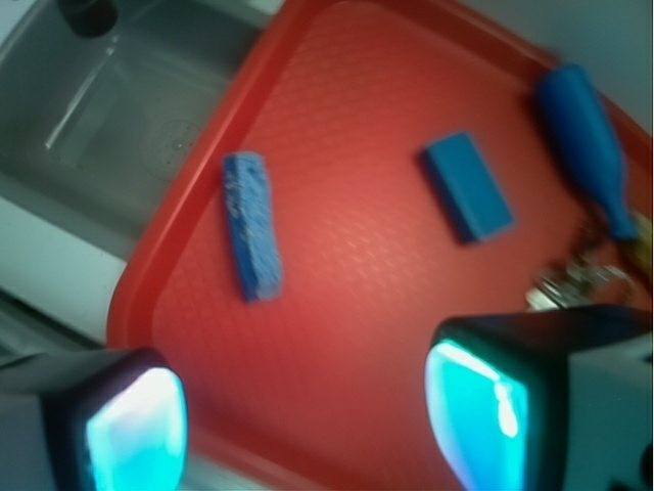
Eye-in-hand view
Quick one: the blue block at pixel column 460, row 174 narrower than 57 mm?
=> yes
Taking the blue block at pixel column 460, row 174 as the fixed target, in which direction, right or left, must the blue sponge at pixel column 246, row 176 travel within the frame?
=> right
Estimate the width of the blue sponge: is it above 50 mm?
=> no
